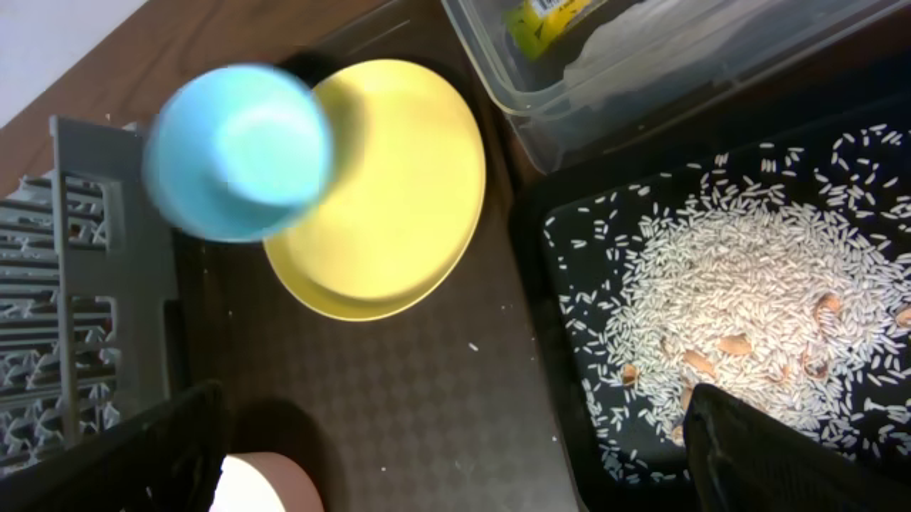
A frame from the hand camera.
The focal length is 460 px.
With 12 o'clock as straight ahead, which is closer to the direction of the black tray located at (833, 108) for a viewer at the camera looking where it looks: 9 o'clock or 3 o'clock?
A. 3 o'clock B. 9 o'clock
Answer: A
Because of the light blue bowl located at (238, 150), which side of the frame is the safe lane, right or left?
A. left B. right
Answer: B
If you were moving the light blue bowl located at (238, 150) instead, would you move it right or left, as the camera sees it, to put it dead centre?
A. left B. right
Answer: B
